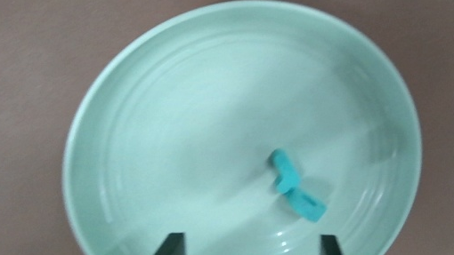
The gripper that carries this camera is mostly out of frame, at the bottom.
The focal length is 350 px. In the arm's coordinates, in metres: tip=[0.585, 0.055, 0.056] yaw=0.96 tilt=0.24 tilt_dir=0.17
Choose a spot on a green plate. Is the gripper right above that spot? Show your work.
Green plate: at (151, 98)
Going straight down, the gripper lands at: (244, 196)
Gap right in the picture ≈ -0.048 m
Gap up in the picture ≈ 0.067 m
Picture right, in the arm's axes = (cos(yaw), sin(yaw)) = (cos(0.96), sin(0.96)) = (0.574, 0.819)
Picture up, in the arm's axes = (-sin(yaw), cos(yaw)) = (-0.819, 0.574)
Move = gap right * picture right + gap up * picture up = -0.048 * (0.574, 0.819) + 0.067 * (-0.819, 0.574) = (-0.082, -0.001) m
Goal = tip + move = (0.585, 0.055) + (-0.082, -0.001) = (0.503, 0.054) m
Length of the move = sqrt((-0.082)^2 + (-0.001)^2) = 0.082 m
Lined up (within 0.02 m)? 0.082 >= 0.02, so no
